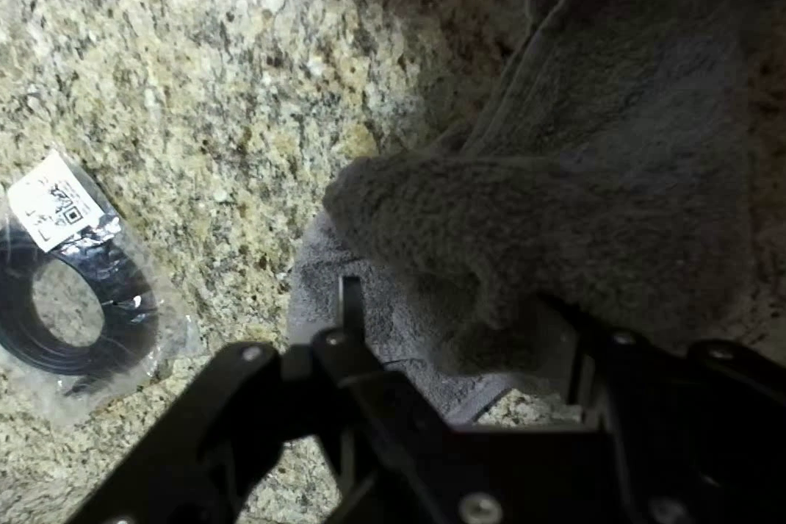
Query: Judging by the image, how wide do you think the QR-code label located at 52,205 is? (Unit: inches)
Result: 2.0 inches
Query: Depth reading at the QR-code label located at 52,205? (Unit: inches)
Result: 14.6 inches
